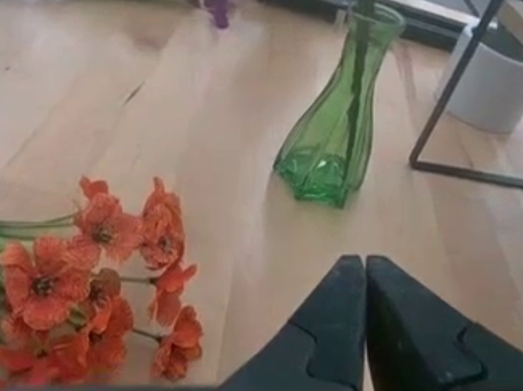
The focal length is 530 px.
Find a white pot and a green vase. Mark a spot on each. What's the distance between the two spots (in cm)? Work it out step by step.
White pot: pixel (499, 86), depth ≈ 49.7 cm
Green vase: pixel (321, 164), depth ≈ 35.5 cm
Difference across the image ≈ 19.1 cm
Depth difference = 49.7 - 35.5 = 14.2 cm
Distance = sqrt(difference across the image^2 + depth difference^2) = sqrt(19.1^2 + 14.2^2) = 23.8 cm
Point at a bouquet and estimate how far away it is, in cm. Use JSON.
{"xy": [23, 282], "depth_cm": 19.8}
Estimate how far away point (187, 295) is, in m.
0.273
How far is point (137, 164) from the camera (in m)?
0.339
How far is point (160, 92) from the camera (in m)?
0.410
